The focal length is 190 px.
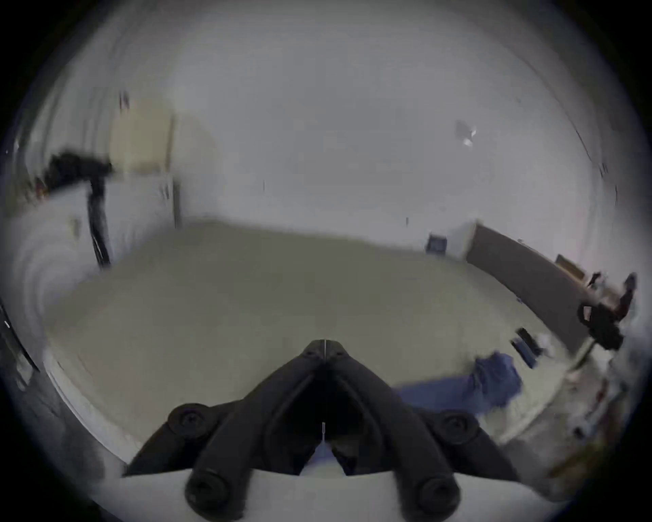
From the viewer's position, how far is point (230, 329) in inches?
14.31

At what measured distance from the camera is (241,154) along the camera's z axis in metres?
0.977

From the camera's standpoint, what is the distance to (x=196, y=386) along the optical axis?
233 millimetres

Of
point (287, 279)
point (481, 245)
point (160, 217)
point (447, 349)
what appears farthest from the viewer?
point (481, 245)

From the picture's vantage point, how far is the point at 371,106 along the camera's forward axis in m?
0.892

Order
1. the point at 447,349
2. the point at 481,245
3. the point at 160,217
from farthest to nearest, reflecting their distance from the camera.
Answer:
the point at 481,245, the point at 160,217, the point at 447,349

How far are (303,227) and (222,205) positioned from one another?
21.83 inches

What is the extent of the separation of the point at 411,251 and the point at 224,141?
4.430 ft

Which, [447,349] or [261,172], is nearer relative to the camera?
[447,349]

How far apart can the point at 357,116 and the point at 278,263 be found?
968 millimetres

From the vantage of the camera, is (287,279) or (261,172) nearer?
(287,279)

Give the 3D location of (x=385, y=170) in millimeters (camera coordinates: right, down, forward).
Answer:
(364, -567, 1073)

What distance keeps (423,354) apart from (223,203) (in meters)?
1.287

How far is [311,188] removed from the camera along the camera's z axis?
3.617ft

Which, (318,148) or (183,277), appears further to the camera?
(318,148)

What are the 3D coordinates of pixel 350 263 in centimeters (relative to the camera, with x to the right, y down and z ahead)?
(9.8, 0.7, 78.8)

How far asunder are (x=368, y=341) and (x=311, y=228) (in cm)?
90.9

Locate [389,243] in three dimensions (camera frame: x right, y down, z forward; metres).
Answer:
(0.418, -0.123, 1.228)

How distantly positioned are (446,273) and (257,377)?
0.981m

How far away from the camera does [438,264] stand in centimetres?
100.6

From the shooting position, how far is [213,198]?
3.531ft

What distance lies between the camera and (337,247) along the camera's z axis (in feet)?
3.082

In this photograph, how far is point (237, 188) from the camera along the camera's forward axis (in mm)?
1065
